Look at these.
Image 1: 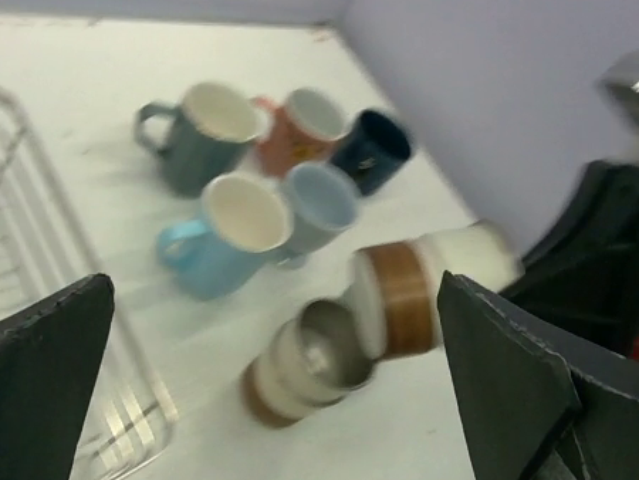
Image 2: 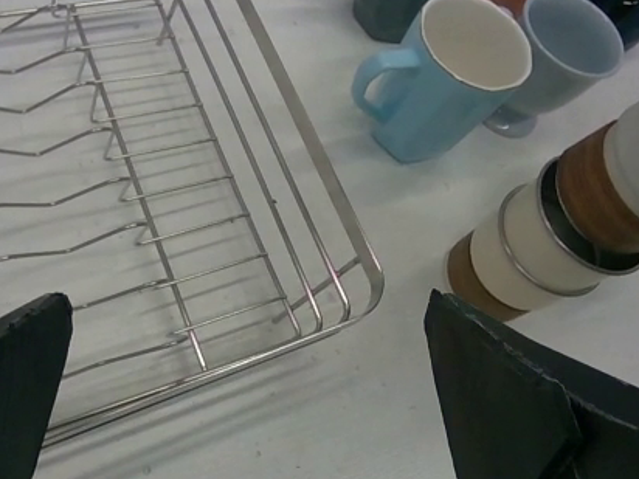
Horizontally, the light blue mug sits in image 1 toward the left.
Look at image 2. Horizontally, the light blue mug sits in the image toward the right.
